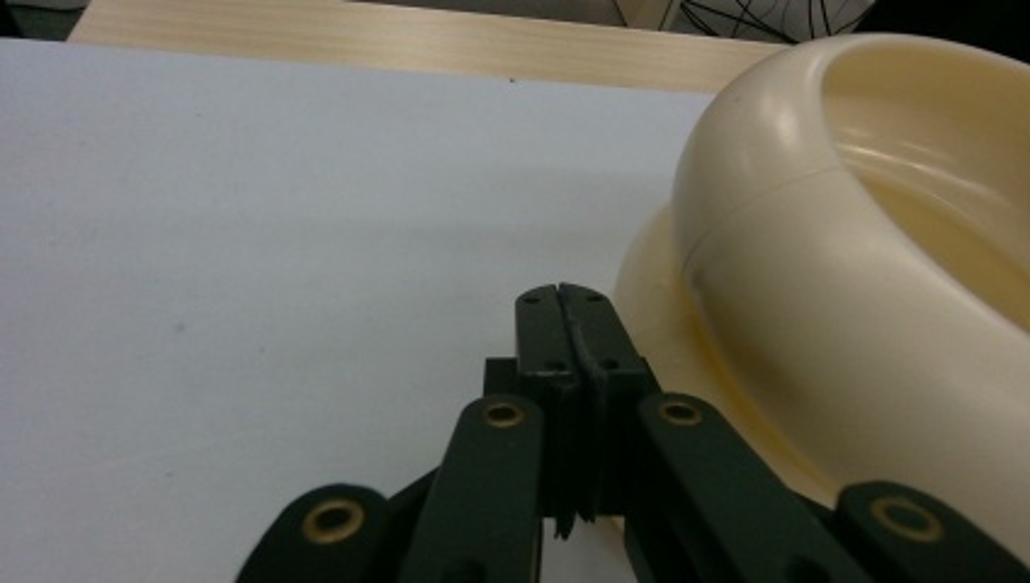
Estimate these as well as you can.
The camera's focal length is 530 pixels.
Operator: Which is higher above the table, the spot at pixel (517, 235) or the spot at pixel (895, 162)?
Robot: It's the spot at pixel (895, 162).
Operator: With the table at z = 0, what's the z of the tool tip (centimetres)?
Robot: I'd estimate 4.2 cm.
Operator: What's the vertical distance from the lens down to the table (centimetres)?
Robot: It's 13.5 cm up.
